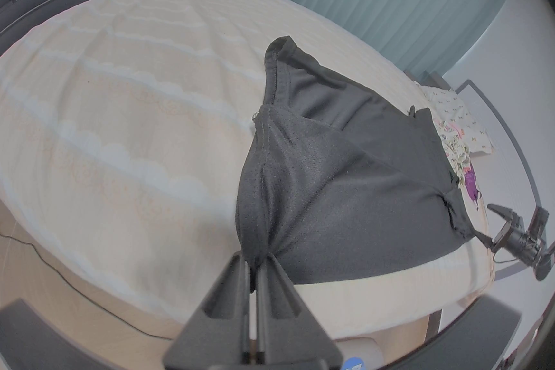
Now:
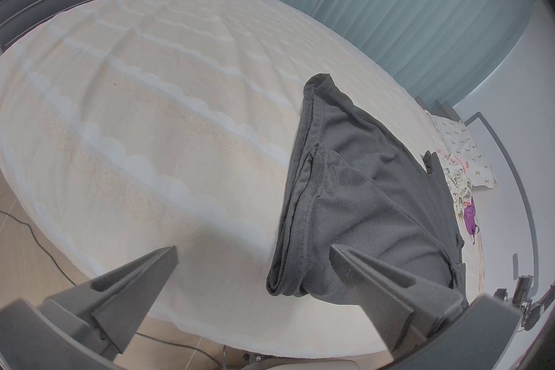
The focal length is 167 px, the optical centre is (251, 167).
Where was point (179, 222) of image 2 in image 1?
[158, 205]
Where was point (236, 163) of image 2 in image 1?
[214, 139]
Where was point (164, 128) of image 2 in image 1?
[138, 115]
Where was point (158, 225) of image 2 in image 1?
[137, 210]
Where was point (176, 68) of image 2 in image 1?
[149, 58]
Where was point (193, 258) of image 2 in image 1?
[176, 241]
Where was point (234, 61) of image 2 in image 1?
[207, 44]
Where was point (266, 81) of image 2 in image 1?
[241, 60]
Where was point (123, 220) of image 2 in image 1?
[102, 209]
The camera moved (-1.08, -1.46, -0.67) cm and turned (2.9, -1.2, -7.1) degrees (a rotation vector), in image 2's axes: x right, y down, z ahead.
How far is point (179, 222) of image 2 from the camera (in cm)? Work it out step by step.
Match in image 1: (158, 205)
Lens distortion: too large to triangulate
Depth by eye ≈ 9.7 cm
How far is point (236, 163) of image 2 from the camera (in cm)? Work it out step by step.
Match in image 1: (214, 139)
Lens distortion: small
With the camera's turn undone = (214, 139) rotated by (-2.9, 1.2, 7.1) degrees = (221, 144)
Shift in y = 144 - 163 = -19 px
Pixels from centre = 144 - 167 = -23 px
Depth = (focal length · move down - pixels from centre · move ahead) / shift = (167 · (-1.46) - (-23) · (-0.67)) / (-19) = (-243.82 - 15.41) / (-19) = -259.23 / (-19) = 13.6 cm
